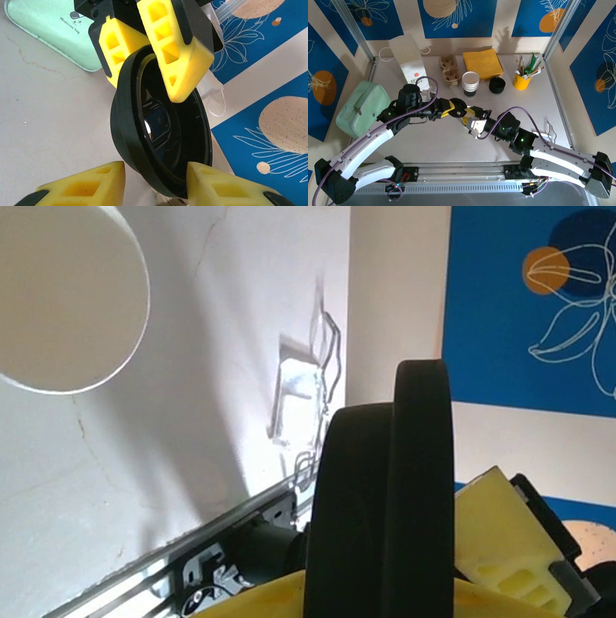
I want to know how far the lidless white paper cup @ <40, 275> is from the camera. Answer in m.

0.243 meters.

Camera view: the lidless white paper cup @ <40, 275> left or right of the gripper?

Left.

